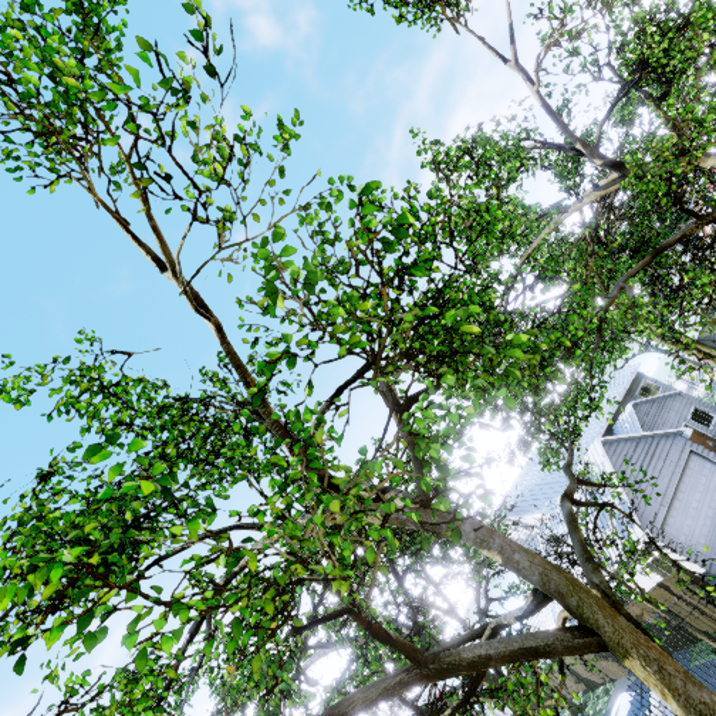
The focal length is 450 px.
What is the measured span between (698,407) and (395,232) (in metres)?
34.8

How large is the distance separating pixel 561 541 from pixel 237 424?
66.0ft

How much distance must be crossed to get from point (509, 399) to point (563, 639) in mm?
3681

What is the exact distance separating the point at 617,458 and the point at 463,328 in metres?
22.7

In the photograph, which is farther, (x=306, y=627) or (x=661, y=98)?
(x=661, y=98)

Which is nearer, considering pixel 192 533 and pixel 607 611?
pixel 192 533

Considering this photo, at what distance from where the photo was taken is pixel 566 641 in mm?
5384

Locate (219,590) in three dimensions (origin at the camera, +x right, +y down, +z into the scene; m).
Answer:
(-1.10, 1.84, 3.76)

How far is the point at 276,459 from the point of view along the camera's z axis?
381 cm

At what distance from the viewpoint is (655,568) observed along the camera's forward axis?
68.0 ft

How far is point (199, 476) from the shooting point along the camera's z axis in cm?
616

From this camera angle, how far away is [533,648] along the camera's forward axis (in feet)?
17.9

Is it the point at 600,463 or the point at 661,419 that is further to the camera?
the point at 661,419

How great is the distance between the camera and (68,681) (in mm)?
6012

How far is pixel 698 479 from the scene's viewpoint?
21292mm

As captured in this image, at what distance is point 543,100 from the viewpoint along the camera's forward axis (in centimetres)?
1189

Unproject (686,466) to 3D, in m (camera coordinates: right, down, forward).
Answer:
(15.60, 5.08, 21.73)

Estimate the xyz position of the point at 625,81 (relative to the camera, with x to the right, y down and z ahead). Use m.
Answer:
(7.31, -7.57, 11.92)

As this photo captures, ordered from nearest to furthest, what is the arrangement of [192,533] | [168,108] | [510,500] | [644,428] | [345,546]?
[192,533], [168,108], [345,546], [644,428], [510,500]

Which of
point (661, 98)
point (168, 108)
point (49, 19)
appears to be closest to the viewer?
point (168, 108)

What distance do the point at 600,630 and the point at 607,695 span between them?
27.2 m

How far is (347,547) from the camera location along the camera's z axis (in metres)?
3.99

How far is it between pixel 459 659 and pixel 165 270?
6576 millimetres
